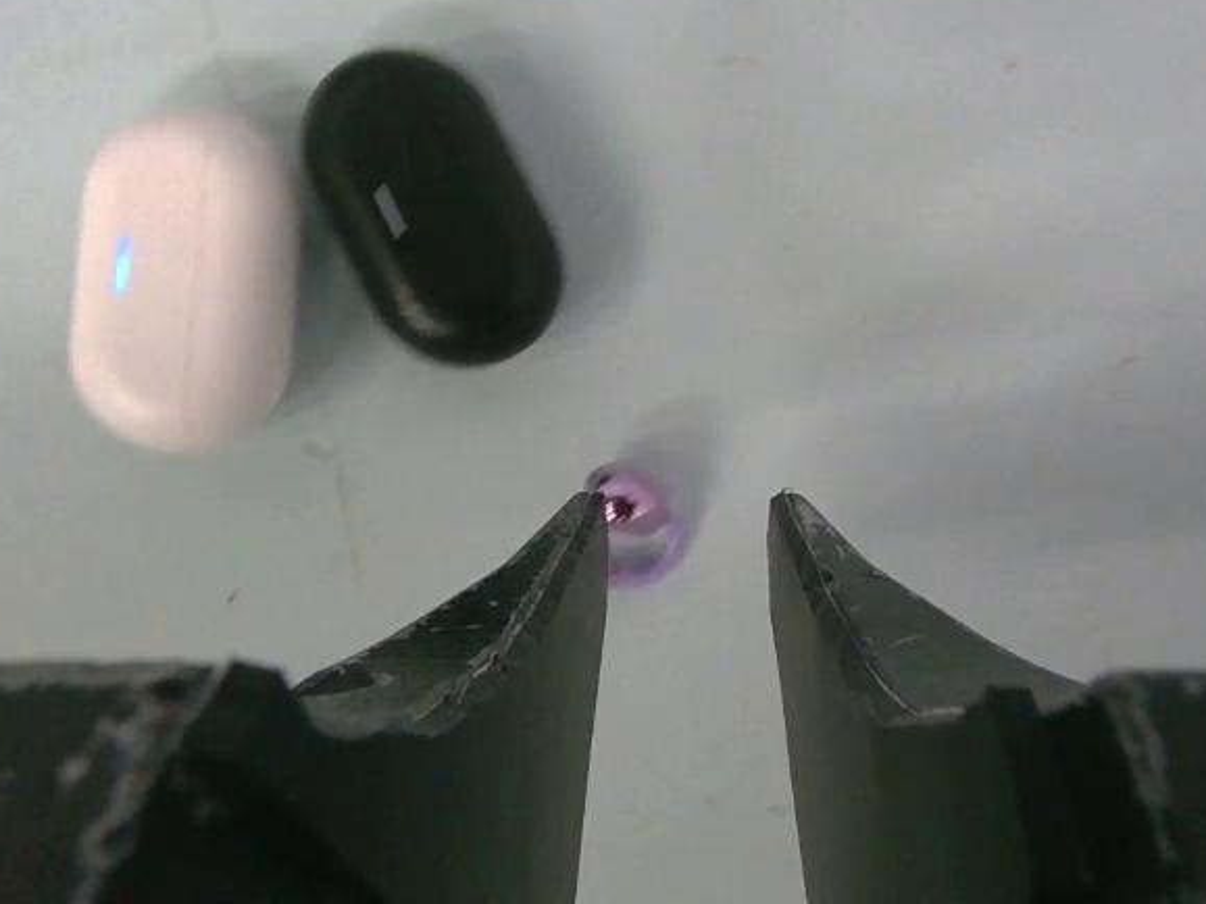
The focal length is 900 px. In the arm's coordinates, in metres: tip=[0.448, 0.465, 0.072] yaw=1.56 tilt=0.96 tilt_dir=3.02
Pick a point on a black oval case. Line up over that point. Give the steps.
Black oval case: pixel (421, 190)
Spot straight below the gripper: (654, 500)
Error right in the picture ≈ -0.048 m
Error up in the picture ≈ 0.060 m
Picture right, in the arm's axes = (cos(yaw), sin(yaw)) = (cos(1.56), sin(1.56)) = (0.011, 1.000)
Picture up, in the arm's axes = (-sin(yaw), cos(yaw)) = (-1.000, 0.011)
Move = error right * picture right + error up * picture up = -0.048 * (0.011, 1.000) + 0.060 * (-1.000, 0.011) = (-0.061, -0.047) m
Target = tip + move = (0.448, 0.465) + (-0.061, -0.047) = (0.387, 0.418) m
Length of the move = sqrt((-0.061)^2 + (-0.047)^2) = 0.077 m
Lined up before moving (within 0.02 m)? 0.077 >= 0.02, so no
